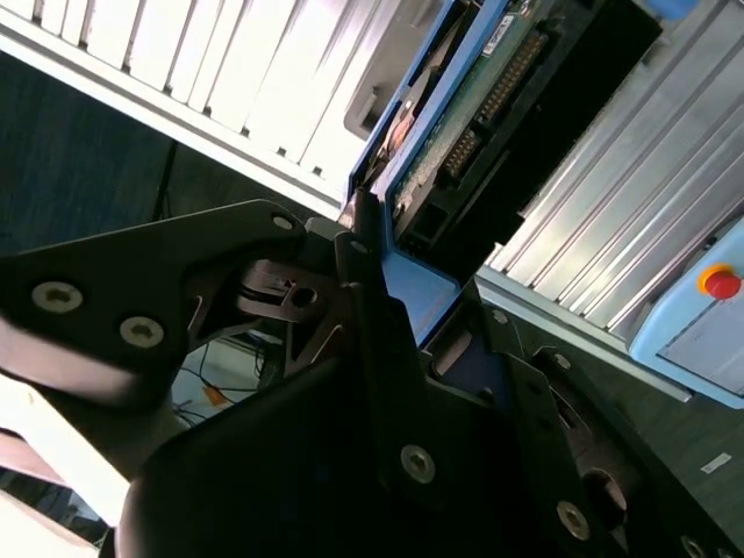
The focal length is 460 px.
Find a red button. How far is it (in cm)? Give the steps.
Position in the image: (722, 284)
Opposite edges: (713, 274), (734, 295)
Span in the image = √((734 − 713)² + (295 − 274)²) = 30 px
True span ≈ 3.0 cm
Depth = focal length × true span / span in the image = 460 × 3.0 / 30 = 46.0 cm
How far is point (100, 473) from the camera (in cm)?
6.5
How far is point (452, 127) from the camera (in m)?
0.134
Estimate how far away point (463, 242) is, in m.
0.136
